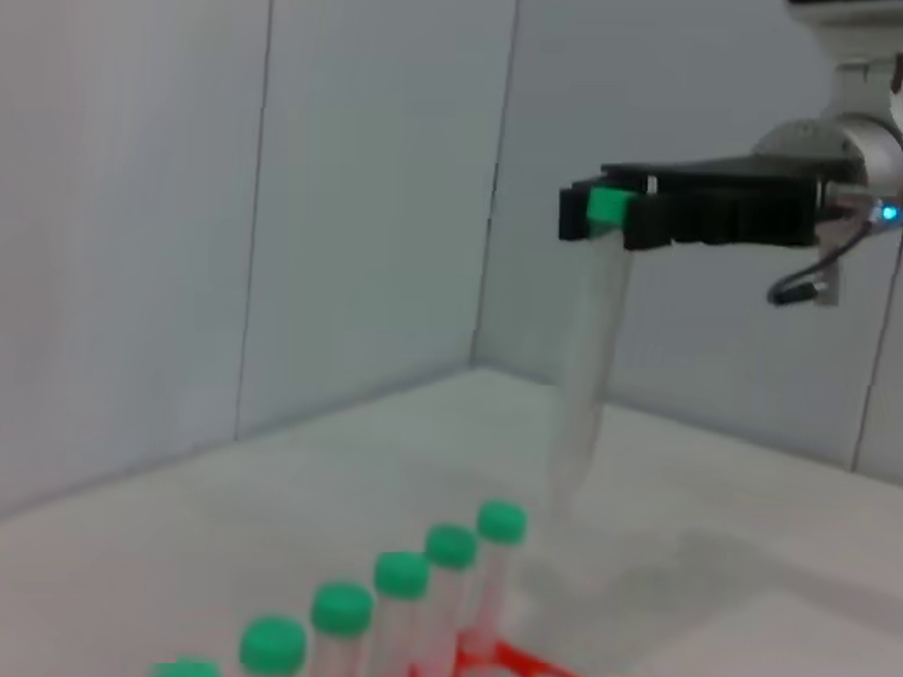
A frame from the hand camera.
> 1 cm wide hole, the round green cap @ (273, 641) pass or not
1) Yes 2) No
2
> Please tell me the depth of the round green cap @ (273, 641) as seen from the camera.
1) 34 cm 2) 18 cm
1
